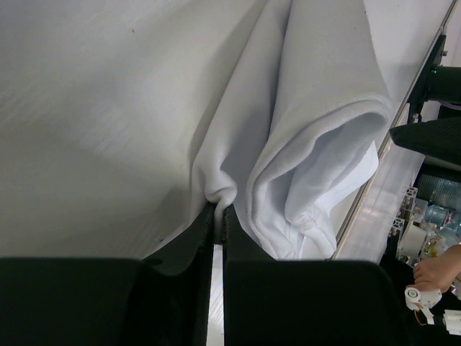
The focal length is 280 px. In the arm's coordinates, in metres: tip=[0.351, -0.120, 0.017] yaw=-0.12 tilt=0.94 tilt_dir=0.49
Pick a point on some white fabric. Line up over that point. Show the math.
White fabric: pixel (303, 111)
Going straight down, the gripper lands at: (206, 201)
Error right in the picture ~ -0.006 m (measured in the arm's xy plane; from this camera angle, the point appears right of the landing spot)
Error up in the picture ~ 0.057 m
Picture right, in the arm's axes = (cos(yaw), sin(yaw)) = (cos(-0.12), sin(-0.12)) = (0.993, -0.120)
Picture up, in the arm's axes = (-sin(yaw), cos(yaw)) = (0.120, 0.993)
Move = error right * picture right + error up * picture up = -0.006 * (0.993, -0.120) + 0.057 * (0.120, 0.993) = (0.001, 0.057) m
Goal = tip + move = (0.351, -0.120) + (0.001, 0.057) = (0.352, -0.063) m
Distance to move = sqrt(0.001**2 + 0.057**2) = 0.057 m
Already lined up (within 0.02 m)? 0.057 >= 0.02, so no
